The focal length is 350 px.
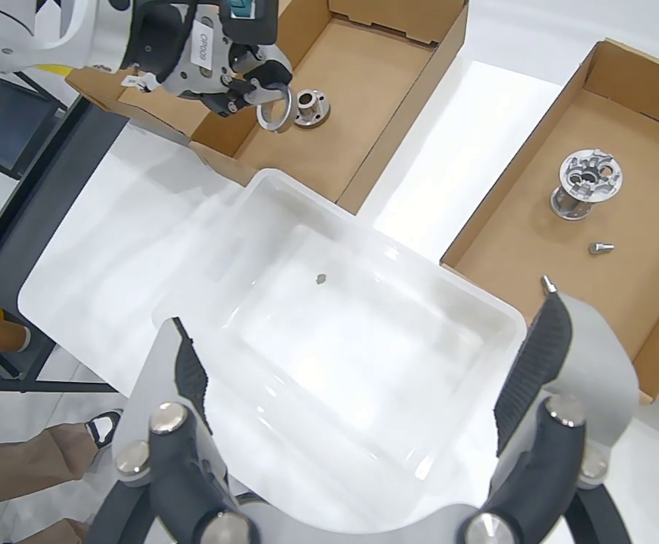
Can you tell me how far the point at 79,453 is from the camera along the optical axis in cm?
100.9

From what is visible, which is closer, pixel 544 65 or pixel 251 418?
pixel 251 418

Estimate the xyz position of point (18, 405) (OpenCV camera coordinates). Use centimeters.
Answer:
(-101.8, 44.0, 122.5)

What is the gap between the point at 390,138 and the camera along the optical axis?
0.41 metres

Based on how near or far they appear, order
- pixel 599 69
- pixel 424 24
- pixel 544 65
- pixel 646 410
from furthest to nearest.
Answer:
1. pixel 544 65
2. pixel 424 24
3. pixel 599 69
4. pixel 646 410

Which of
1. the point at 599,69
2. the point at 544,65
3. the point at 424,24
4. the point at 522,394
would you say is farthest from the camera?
the point at 544,65

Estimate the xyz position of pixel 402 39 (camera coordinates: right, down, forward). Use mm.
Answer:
(97, -317, 475)

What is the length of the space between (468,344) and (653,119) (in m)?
0.35

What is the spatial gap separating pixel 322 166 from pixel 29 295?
1.455 feet

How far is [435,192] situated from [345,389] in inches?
9.80

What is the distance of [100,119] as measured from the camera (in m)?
0.90

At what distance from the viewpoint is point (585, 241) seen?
0.35m

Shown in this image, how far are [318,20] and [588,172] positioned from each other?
0.41 m

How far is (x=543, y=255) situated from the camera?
358mm

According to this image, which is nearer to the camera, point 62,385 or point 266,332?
point 266,332

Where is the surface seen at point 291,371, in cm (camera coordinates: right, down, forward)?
(-4.4, 11.5, 40.7)

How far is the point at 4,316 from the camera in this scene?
2.593ft

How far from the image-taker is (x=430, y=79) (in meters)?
0.42

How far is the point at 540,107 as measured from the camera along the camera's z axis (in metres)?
0.40

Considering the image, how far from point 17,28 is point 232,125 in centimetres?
26.2

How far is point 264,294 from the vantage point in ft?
1.45

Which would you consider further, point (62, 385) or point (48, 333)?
point (62, 385)

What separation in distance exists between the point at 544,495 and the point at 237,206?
14.06 inches
